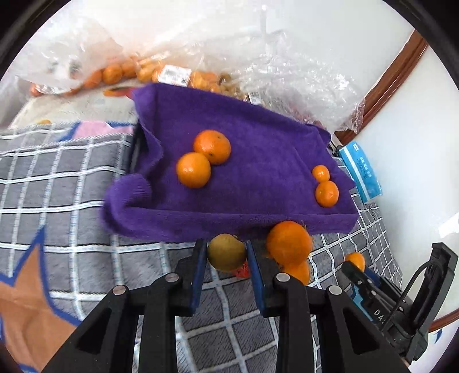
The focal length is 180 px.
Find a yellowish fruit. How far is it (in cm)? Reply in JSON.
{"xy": [227, 252], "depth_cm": 11.1}
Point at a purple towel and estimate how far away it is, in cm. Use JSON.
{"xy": [258, 184], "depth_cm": 21.5}
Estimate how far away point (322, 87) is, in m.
0.247
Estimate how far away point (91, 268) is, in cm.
10.0
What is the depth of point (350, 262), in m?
0.173
